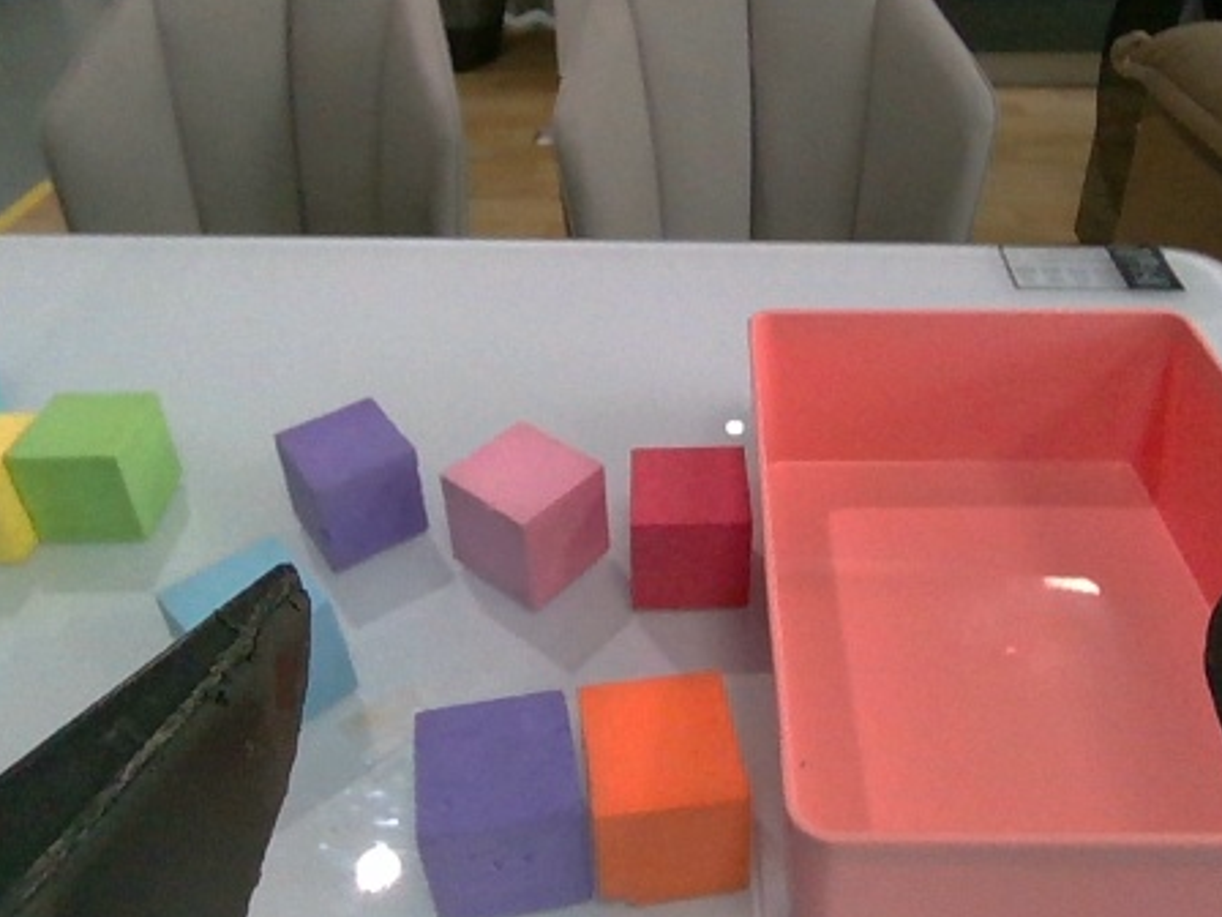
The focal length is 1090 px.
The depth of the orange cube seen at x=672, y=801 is 0.401 metres.
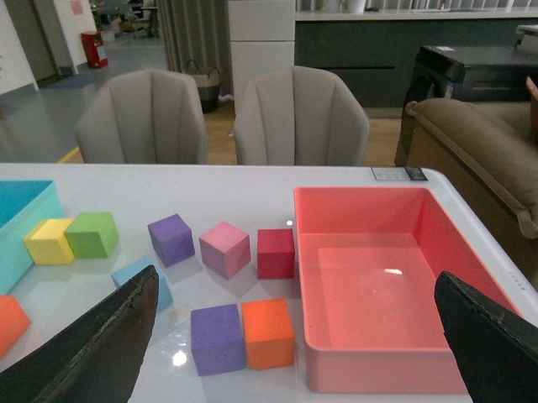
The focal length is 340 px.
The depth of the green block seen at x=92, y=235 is 0.578 metres.
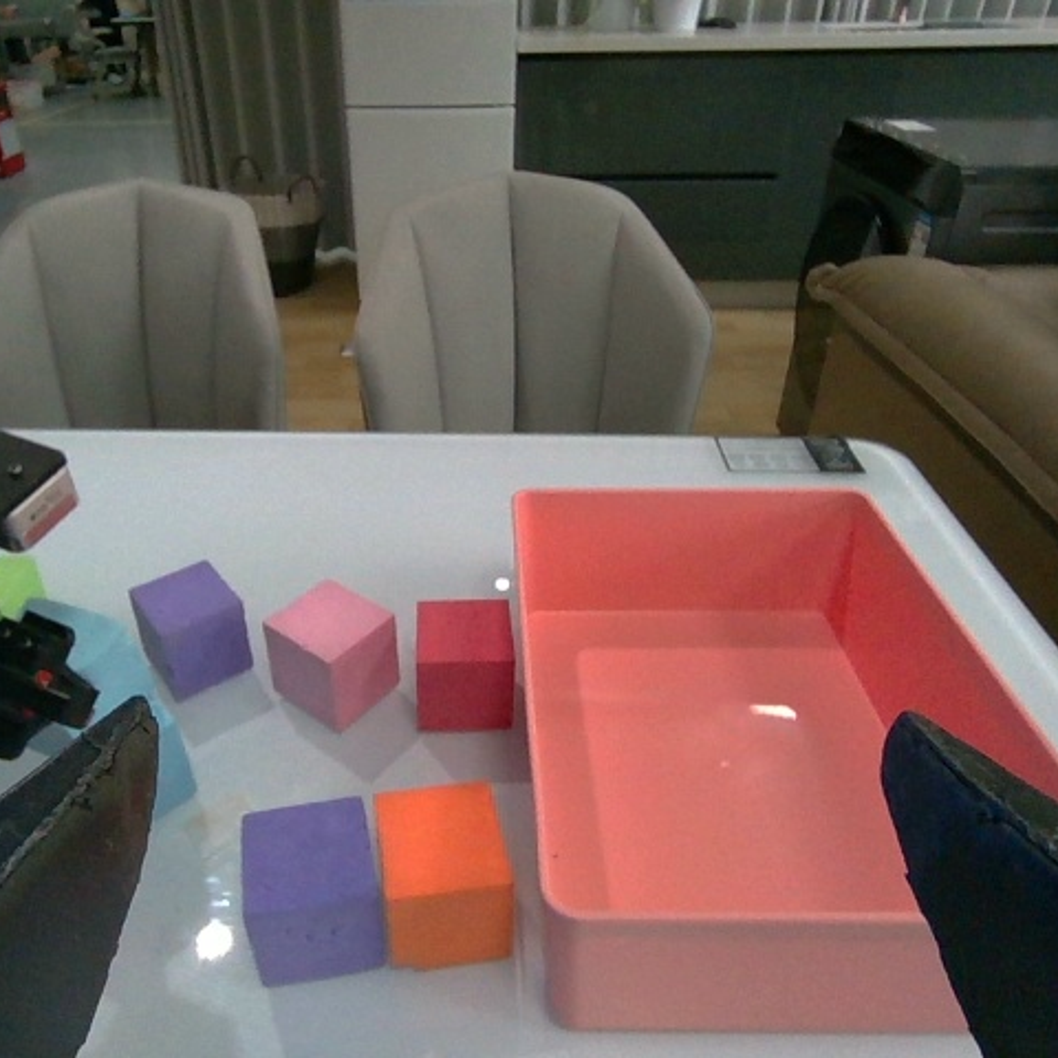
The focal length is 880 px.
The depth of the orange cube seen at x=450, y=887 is 0.400 metres.
